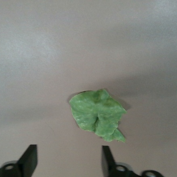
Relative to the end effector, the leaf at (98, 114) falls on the right.
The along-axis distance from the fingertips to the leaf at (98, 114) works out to 14.6 centimeters.
